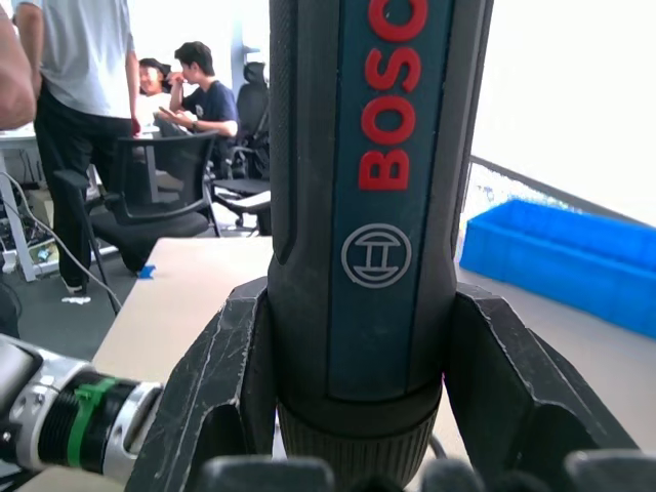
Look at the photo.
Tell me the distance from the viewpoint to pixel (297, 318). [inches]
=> Maybe 2.9in.
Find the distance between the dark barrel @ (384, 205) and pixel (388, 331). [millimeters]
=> My estimate is 23mm.
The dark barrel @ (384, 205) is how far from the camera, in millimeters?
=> I'd estimate 64mm.
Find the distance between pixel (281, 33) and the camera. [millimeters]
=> 62mm, roughly.
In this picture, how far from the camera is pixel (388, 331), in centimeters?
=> I'd say 7.2cm.
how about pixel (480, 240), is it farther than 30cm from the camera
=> yep
